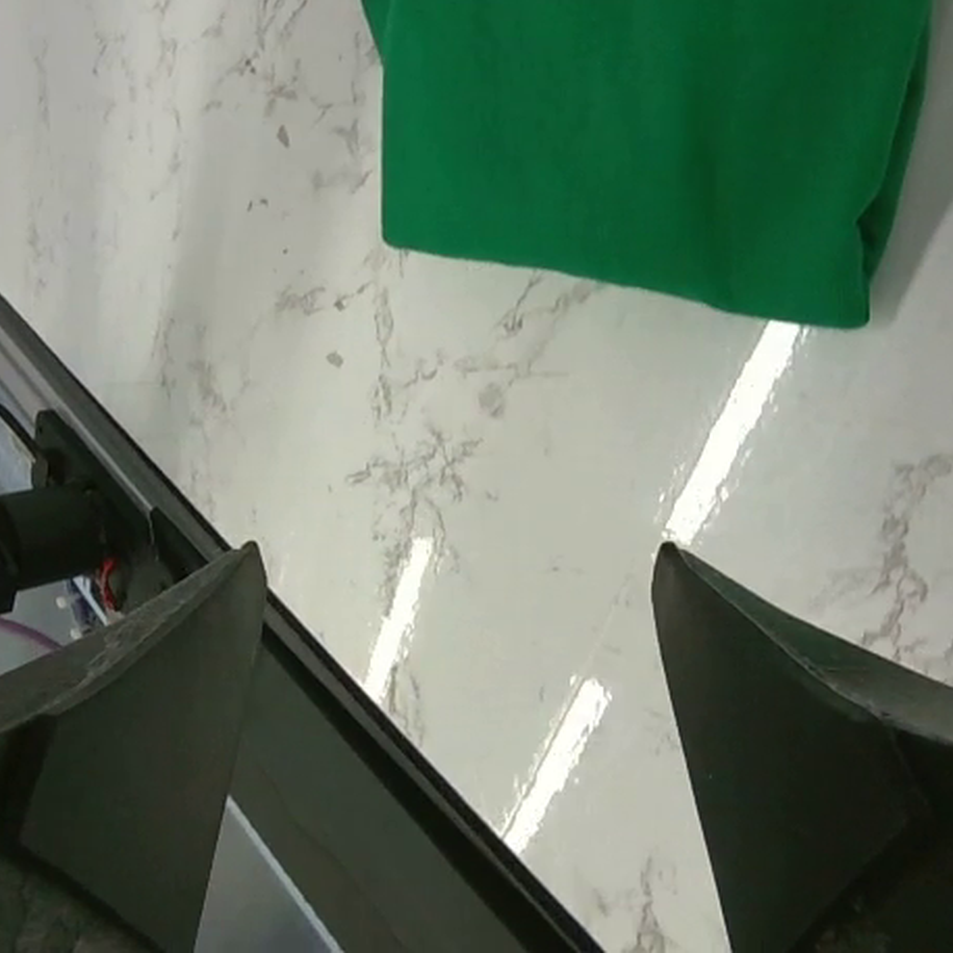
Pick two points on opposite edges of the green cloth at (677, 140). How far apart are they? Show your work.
Physical size ≈ 15.9 cm
Edges: (383, 140), (910, 140)
Size in the image = 910 - 383 = 527 px
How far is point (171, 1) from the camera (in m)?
0.412
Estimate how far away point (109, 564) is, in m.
0.520
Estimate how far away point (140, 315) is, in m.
0.481
